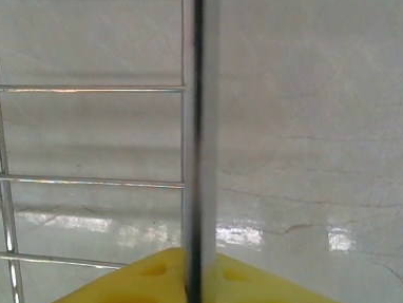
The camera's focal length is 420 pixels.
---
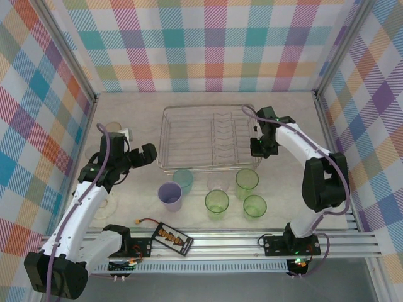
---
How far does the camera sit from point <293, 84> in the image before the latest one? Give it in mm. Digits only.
152
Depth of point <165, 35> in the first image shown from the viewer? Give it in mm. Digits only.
151
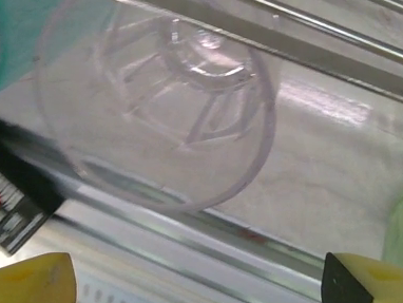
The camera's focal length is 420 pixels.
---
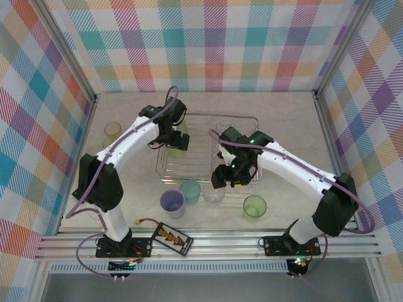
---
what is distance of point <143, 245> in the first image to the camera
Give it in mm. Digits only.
185
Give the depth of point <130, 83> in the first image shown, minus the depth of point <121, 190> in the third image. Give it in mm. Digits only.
-121
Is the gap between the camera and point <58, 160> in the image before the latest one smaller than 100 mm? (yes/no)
No.
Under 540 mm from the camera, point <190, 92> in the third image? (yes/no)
Yes.
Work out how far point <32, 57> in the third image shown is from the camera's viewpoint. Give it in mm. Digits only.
146
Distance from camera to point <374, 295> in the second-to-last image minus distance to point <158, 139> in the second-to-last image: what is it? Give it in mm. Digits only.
-177
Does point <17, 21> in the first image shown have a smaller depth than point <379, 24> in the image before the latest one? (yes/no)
Yes.
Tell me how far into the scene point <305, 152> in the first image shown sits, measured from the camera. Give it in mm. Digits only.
161
